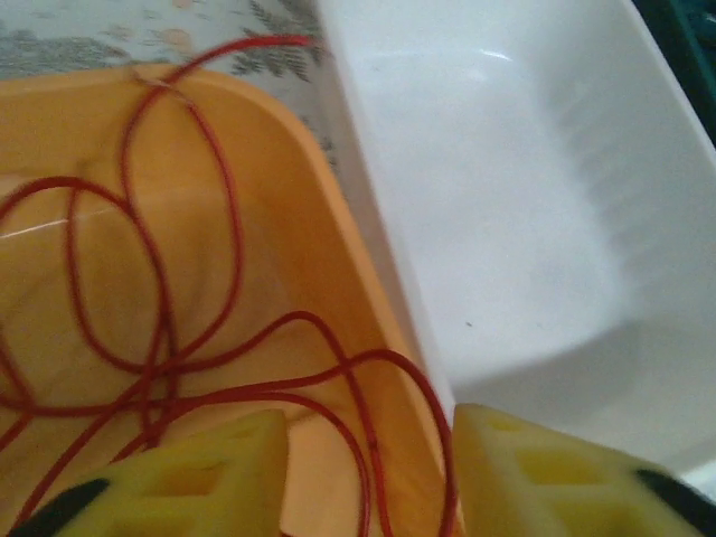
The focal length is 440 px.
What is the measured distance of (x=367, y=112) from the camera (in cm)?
23.3

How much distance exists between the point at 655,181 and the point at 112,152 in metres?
0.241

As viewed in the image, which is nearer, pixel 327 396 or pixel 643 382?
pixel 327 396

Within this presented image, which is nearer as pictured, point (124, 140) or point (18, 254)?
point (124, 140)

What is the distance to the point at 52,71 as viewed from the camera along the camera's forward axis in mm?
202

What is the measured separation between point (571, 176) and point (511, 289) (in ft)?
0.273

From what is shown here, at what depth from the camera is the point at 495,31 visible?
0.812ft

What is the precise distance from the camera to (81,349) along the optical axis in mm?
165

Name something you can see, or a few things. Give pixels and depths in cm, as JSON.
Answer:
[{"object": "orange bin", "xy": [302, 257], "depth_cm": 17.8}, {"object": "white bin", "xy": [526, 224], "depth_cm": 23.3}]

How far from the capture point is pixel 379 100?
0.237m

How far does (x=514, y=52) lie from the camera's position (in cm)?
25.7

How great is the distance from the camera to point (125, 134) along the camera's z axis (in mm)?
142

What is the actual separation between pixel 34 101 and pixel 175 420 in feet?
0.383

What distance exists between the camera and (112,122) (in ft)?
0.484

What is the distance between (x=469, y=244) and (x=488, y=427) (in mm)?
152

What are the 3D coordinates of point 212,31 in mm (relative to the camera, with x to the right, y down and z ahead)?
(-80, -127, 231)

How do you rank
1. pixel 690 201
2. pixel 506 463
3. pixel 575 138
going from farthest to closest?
1. pixel 575 138
2. pixel 690 201
3. pixel 506 463

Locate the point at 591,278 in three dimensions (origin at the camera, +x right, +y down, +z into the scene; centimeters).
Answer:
(12.2, 0.5, 23.1)
